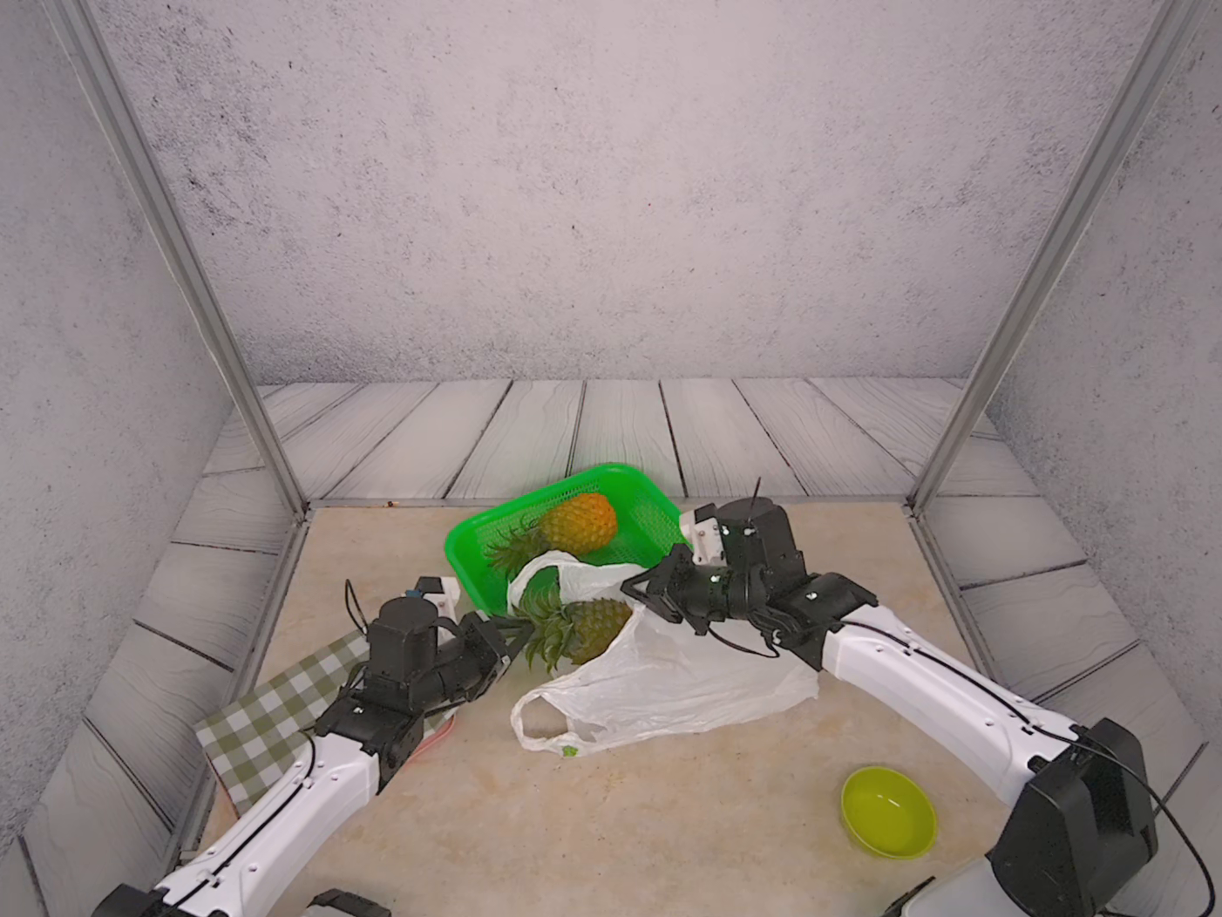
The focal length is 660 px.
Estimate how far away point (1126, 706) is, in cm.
81.5
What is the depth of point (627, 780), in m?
0.902
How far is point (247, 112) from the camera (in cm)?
79.1
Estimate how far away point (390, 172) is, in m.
0.844
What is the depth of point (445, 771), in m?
0.907
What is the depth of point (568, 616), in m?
0.819
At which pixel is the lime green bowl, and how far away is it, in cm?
(887, 813), 85.4 cm
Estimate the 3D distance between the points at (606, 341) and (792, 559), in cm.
54.5
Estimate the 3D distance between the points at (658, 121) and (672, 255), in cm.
16.8
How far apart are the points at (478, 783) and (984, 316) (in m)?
1.009
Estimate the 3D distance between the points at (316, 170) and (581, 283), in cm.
37.3
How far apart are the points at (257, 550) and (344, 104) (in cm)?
69.3
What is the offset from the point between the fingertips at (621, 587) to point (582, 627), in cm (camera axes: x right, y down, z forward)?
-4.7, 5.1, 2.6
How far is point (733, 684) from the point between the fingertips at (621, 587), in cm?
18.4
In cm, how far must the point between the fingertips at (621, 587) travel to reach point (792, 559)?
22.9
